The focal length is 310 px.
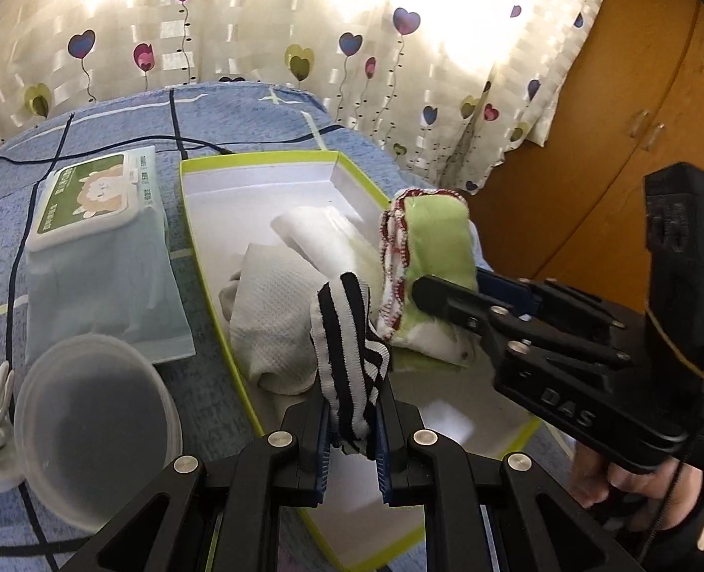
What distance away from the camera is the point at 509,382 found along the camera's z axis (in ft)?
0.309

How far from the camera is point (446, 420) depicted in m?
0.171

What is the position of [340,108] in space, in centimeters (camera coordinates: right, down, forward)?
(-2.1, -35.9, 55.0)

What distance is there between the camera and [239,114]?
343 millimetres

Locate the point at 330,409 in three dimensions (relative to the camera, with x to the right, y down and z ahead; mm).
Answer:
(-7, 40, 94)

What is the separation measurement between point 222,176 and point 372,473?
244 mm

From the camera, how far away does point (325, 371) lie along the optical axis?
0.095m

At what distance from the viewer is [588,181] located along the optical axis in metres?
0.632

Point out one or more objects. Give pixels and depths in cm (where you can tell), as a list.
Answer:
- wooden wardrobe (651, 90)
- green-rimmed white box (200, 245)
- clear plastic tub (95, 416)
- black-and-white striped sock (348, 345): 9.7 cm
- green sock (433, 245): 16.6 cm

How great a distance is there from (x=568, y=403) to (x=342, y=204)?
246 millimetres

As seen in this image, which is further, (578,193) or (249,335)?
(578,193)

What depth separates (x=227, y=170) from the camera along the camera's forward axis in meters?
0.233

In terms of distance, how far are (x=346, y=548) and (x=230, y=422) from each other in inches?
3.41

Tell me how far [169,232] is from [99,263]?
3.95 inches

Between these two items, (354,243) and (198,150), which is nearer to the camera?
(354,243)

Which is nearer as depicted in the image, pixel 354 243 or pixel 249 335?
pixel 249 335

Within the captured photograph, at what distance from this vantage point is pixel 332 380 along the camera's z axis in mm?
94

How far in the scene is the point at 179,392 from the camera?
0.135m
